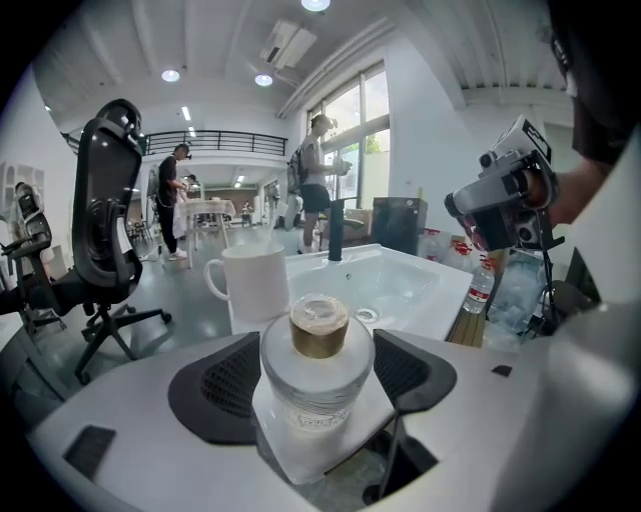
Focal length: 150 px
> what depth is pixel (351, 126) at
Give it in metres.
around 3.016 m
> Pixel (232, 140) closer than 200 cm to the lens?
no
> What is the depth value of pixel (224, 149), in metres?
around 4.049 m
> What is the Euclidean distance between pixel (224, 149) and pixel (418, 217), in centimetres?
around 604.5 cm
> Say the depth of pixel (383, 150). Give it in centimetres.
around 258.7 cm
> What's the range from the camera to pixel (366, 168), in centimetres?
around 302.7 cm
